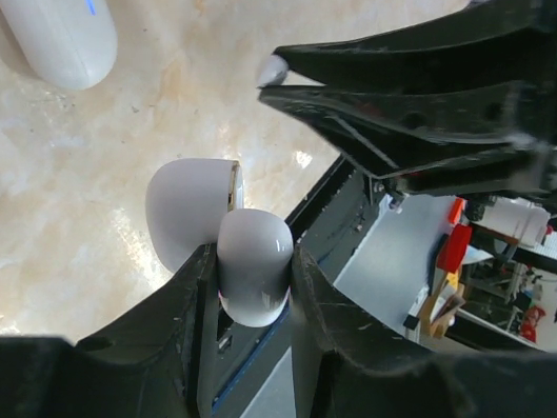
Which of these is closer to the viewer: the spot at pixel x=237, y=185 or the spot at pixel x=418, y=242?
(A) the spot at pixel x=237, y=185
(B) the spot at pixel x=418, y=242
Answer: A
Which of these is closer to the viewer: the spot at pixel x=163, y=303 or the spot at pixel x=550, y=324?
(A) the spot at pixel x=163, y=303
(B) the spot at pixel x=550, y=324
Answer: A
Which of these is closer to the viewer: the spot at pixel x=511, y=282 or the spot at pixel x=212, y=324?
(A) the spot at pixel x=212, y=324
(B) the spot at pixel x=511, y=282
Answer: A
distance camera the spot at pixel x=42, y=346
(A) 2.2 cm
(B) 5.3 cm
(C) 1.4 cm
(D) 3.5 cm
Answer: D
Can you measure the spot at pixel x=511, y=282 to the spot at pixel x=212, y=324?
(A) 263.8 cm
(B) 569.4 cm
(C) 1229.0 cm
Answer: B
